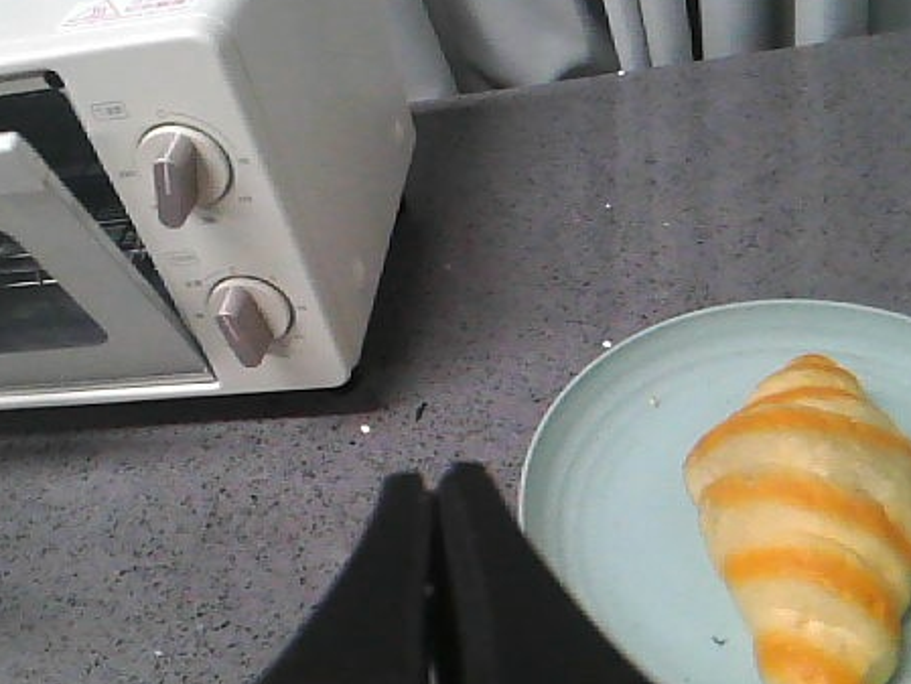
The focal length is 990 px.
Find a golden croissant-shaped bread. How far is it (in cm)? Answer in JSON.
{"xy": [820, 502], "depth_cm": 32.8}
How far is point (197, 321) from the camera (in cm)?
43.4
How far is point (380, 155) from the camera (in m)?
0.518
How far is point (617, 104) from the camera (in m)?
0.638
